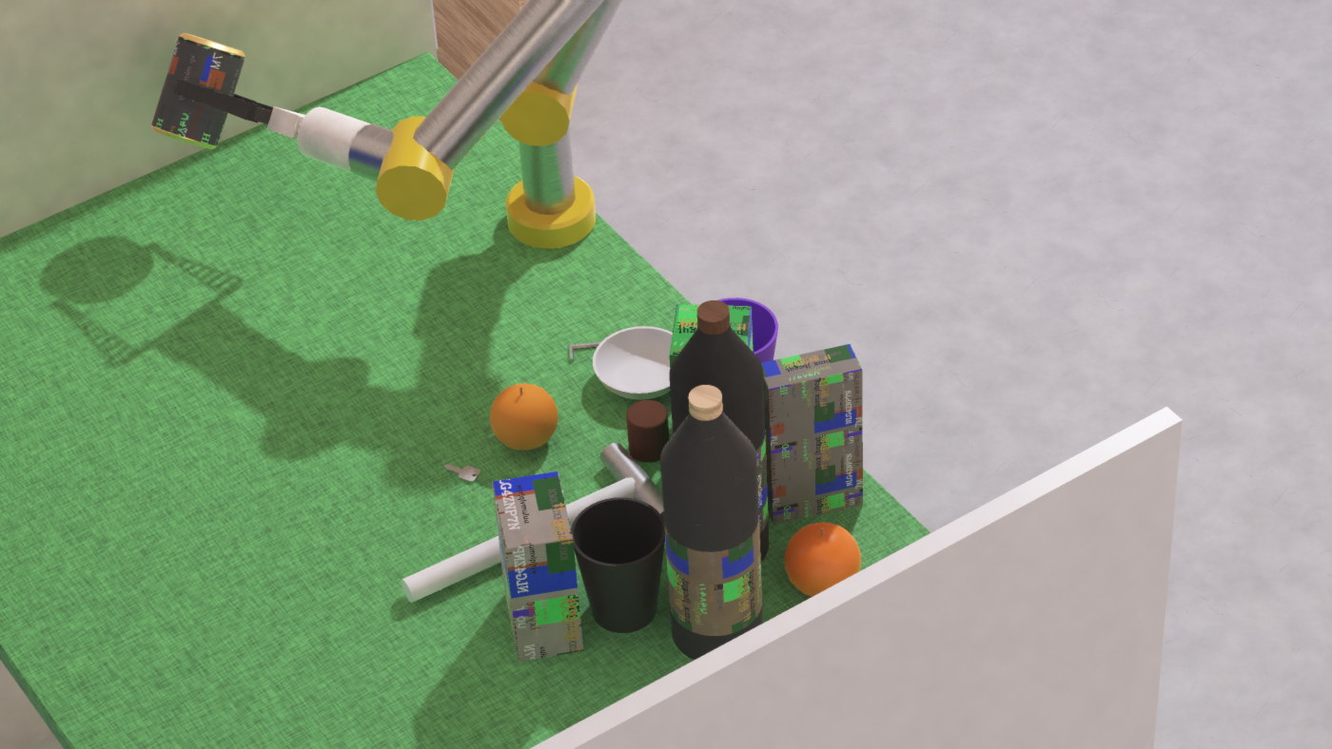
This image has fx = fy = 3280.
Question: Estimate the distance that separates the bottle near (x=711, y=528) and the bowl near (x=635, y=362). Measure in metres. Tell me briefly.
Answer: That's roughly 0.46m.

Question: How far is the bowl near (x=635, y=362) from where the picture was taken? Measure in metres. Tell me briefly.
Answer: The depth is 3.42m.

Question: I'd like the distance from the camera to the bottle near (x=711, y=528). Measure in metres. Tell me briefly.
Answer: Roughly 2.99m.

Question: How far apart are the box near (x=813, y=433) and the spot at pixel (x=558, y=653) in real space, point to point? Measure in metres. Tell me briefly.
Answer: Roughly 0.33m.

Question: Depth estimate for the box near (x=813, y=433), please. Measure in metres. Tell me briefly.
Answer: 3.18m from the camera.

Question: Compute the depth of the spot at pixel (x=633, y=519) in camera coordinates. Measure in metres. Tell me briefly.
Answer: It's about 3.14m away.

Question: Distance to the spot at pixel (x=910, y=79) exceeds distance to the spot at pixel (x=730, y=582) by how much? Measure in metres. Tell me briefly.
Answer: That's about 1.96m.

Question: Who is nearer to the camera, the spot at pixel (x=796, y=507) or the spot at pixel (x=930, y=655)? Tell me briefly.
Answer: That's the spot at pixel (x=930, y=655).

